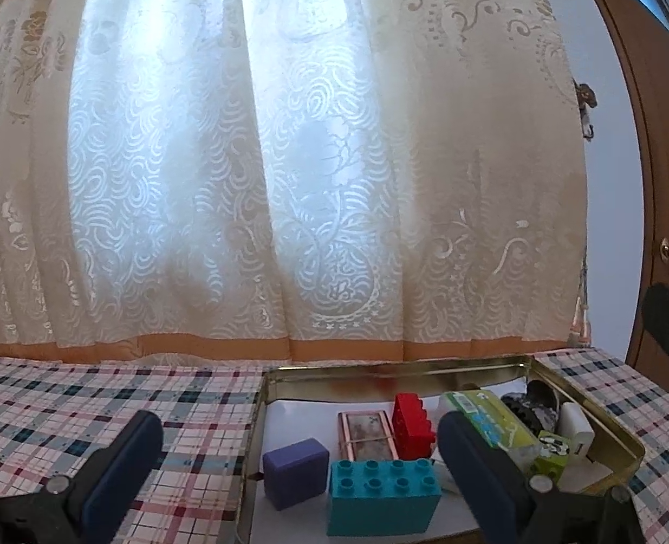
<question>please estimate depth for the spot at 546,461
Answer in a sentence.</question>
<answer>The picture puts the spot at 546,461 at a depth of 16.9 centimeters.</answer>
<question>Work out how far the spot at 258,361 is from the camera's viewpoint. Answer in a sentence.</question>
<answer>Relative to the camera, the spot at 258,361 sits at a depth of 40.3 centimeters.</answer>
<question>Distance between the spot at 60,257 and the spot at 216,504 please
Answer in a sentence.</question>
<answer>The actual distance between the spot at 60,257 and the spot at 216,504 is close to 38.0 centimeters.</answer>
<question>What distance separates the spot at 258,361 from the spot at 95,411? Answer in a sentence.</question>
<answer>The spot at 258,361 and the spot at 95,411 are 21.4 centimeters apart.</answer>
<question>How far does the camera sit from the spot at 95,411? Tell me briefly.</question>
<answer>The spot at 95,411 is at a depth of 26.3 centimeters.</answer>
<question>From where the camera stands, is the spot at 216,504 or the spot at 547,352 closer? Answer in a sentence.</question>
<answer>Depth-wise, of the spot at 216,504 and the spot at 547,352, the nearer is the spot at 216,504.</answer>
